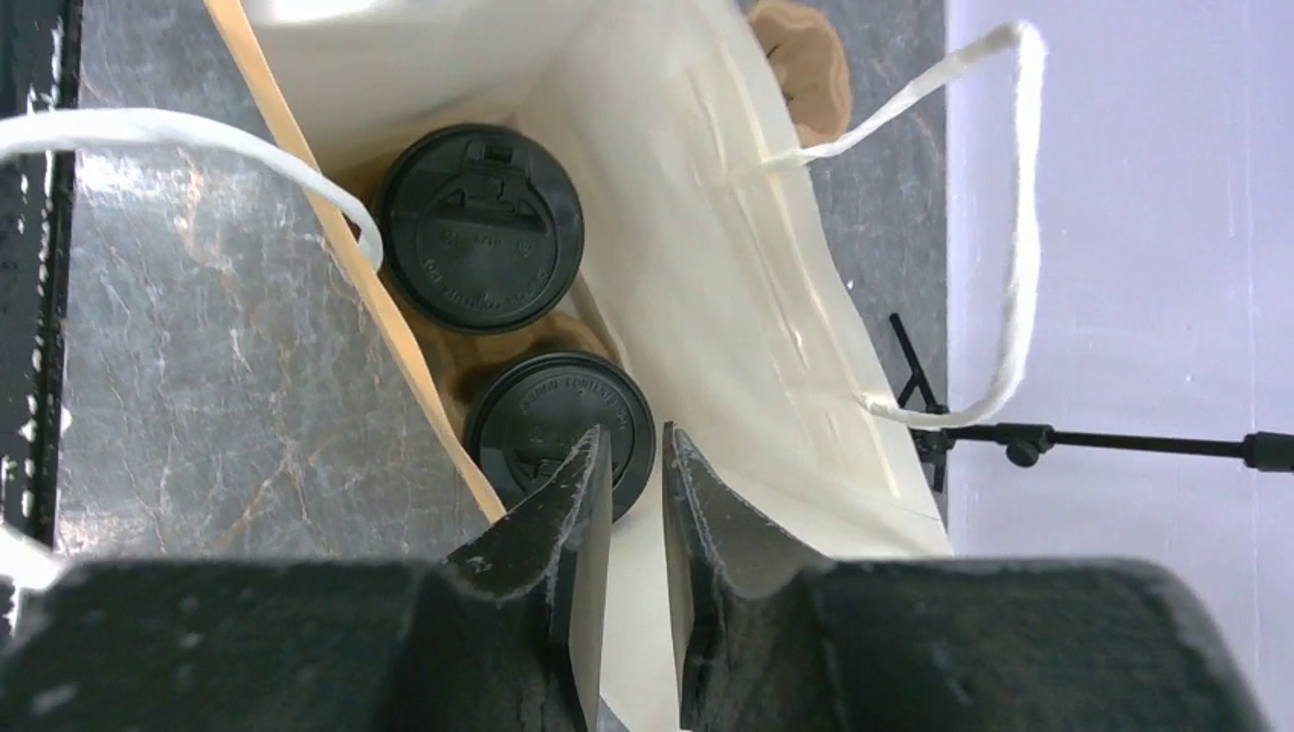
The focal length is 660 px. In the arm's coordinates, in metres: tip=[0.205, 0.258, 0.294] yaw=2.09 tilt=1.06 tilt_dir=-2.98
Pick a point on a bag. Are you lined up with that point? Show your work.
Bag: pixel (702, 163)
Where the gripper would land, going straight down: (381, 424)
Gap right in the image ≈ 0.085 m
Gap up in the image ≈ 0.110 m
Image right, in the arm's axes = (cos(yaw), sin(yaw)) = (cos(2.09), sin(2.09)) = (-0.496, 0.868)
Image up, in the arm's axes = (-sin(yaw), cos(yaw)) = (-0.868, -0.496)
Move = gap right × image right + gap up × image up = 0.085 × (-0.496, 0.868) + 0.110 × (-0.868, -0.496) = (-0.138, 0.019) m
Goal = tip + move = (0.205, 0.258) + (-0.138, 0.019) = (0.067, 0.277) m
Length of the move = √((-0.138)² + 0.019²) = 0.139 m
Lined up (within 0.02 m)? 0.139 ≥ 0.02, so no
